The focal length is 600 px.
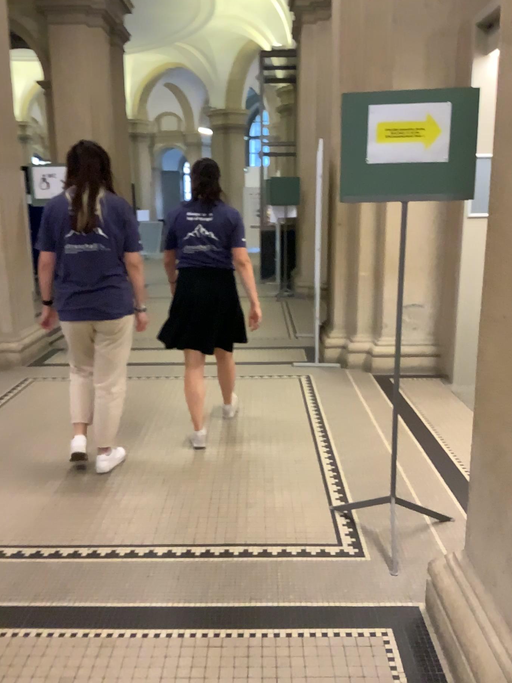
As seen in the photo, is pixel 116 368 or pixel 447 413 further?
pixel 447 413

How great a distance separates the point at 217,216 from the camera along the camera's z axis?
343cm

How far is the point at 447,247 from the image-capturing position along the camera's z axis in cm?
478

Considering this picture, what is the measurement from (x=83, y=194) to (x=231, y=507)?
1683mm

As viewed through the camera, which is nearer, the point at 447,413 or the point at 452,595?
the point at 452,595

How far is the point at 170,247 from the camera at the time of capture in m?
3.51

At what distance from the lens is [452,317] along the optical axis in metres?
4.89

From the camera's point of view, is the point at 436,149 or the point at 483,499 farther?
the point at 436,149

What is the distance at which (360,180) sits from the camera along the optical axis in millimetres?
2323

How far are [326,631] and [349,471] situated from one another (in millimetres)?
1256

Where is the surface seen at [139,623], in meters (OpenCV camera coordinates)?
(-0.40, 0.97, 2.08)

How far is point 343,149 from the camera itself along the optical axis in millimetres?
2346

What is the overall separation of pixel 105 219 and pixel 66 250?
25 centimetres

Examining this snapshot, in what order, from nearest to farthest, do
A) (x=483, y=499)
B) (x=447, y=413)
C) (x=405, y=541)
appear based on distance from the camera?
1. (x=483, y=499)
2. (x=405, y=541)
3. (x=447, y=413)

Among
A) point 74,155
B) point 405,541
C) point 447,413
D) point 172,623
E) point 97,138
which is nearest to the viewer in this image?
point 172,623

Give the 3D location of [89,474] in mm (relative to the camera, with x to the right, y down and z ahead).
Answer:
(-900, 715, 3246)

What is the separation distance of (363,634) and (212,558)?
0.71 meters

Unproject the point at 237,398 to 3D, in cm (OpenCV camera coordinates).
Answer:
(-14, 43, 448)

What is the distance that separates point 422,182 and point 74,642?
203 cm

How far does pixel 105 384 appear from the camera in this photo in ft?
10.8

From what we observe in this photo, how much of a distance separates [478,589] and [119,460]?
2.14 meters

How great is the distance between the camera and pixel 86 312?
9.91ft

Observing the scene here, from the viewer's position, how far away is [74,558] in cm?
248
